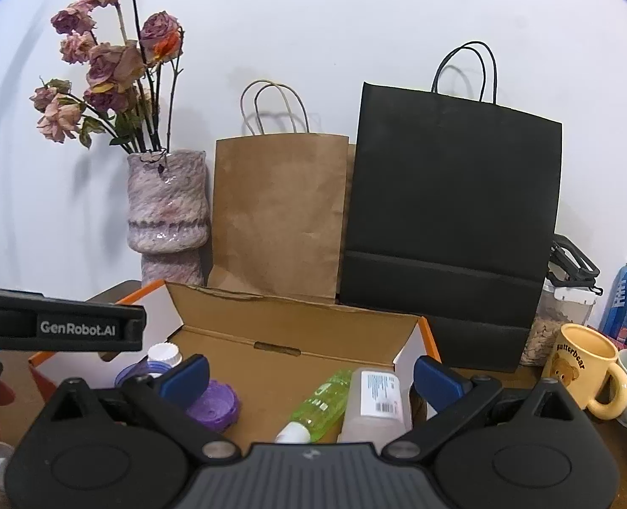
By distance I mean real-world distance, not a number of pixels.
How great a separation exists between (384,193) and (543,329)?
279mm

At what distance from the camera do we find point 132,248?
0.412 m

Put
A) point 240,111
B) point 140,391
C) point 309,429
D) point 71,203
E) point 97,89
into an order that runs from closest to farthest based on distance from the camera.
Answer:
point 140,391 < point 309,429 < point 97,89 < point 240,111 < point 71,203

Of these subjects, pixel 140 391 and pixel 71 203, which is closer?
pixel 140 391

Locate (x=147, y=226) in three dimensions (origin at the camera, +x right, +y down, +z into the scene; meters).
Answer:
(-0.233, -0.044, 0.399)

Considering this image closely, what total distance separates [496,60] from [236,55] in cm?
41.0

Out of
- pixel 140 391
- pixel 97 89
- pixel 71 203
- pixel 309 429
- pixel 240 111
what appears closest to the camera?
pixel 140 391

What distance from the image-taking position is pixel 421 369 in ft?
0.396

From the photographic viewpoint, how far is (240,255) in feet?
1.461

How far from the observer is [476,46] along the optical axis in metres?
0.349

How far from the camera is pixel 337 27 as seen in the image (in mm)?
391

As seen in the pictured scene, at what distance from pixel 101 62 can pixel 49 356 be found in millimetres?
328

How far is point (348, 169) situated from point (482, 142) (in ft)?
0.590

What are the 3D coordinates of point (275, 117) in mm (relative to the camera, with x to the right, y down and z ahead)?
(-58, -212, 450)

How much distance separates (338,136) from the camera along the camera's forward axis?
39.0cm

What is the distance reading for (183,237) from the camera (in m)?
0.419

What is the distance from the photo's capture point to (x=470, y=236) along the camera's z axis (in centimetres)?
32.2

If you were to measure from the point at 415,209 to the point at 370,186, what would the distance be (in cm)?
5.5

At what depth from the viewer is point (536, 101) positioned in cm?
34.7

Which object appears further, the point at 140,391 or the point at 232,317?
the point at 232,317

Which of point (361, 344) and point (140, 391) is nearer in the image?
point (140, 391)

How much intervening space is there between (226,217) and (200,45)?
1.076 feet

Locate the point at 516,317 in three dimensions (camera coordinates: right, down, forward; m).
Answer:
(0.249, 0.072, 0.321)
